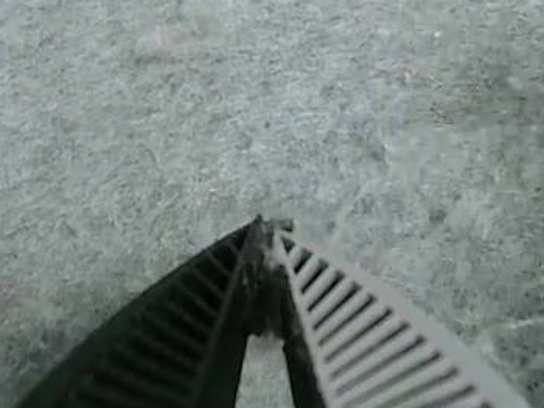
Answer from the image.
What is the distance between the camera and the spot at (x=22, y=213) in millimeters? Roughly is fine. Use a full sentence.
The range from the camera to the spot at (x=22, y=213) is 252 millimeters.

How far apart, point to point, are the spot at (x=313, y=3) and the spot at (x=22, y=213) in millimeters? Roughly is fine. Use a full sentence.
The distance of the spot at (x=313, y=3) from the spot at (x=22, y=213) is about 146 millimeters.

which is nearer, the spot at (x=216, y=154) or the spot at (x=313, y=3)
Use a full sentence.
Of the two, the spot at (x=216, y=154) and the spot at (x=313, y=3), the one nearest the camera is the spot at (x=216, y=154).

